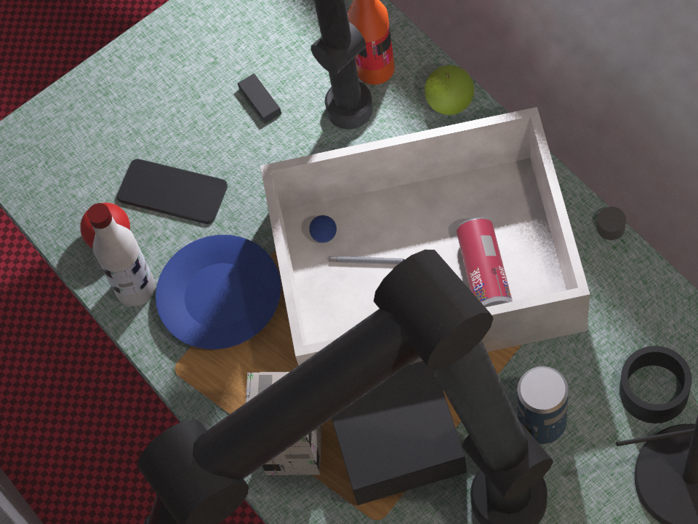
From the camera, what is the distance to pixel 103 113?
8.250ft

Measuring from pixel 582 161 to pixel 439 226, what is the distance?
0.352 metres

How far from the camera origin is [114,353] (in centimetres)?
316.8

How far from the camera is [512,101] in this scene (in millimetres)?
2680

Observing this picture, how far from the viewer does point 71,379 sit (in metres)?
3.152

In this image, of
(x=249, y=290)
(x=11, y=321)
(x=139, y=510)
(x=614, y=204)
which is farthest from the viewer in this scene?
(x=11, y=321)

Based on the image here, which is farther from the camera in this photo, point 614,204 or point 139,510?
point 139,510

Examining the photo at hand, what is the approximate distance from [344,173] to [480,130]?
0.204 m

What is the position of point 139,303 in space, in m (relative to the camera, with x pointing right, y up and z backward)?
(-0.303, -0.060, -2.356)

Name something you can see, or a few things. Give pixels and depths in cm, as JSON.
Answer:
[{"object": "ball", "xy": [323, 228], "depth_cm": 233.9}, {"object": "block", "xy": [259, 98], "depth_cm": 247.7}]

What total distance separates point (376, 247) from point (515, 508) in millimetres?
454

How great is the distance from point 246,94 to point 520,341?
581 mm

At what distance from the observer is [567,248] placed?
2198mm

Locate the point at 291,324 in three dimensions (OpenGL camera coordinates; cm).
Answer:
(-7.7, -8.4, -218.8)

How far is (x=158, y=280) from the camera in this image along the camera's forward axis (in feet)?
7.718

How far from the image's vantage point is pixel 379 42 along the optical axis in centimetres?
239.5

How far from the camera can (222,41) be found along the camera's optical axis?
255.3 centimetres

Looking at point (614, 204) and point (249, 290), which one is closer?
point (249, 290)
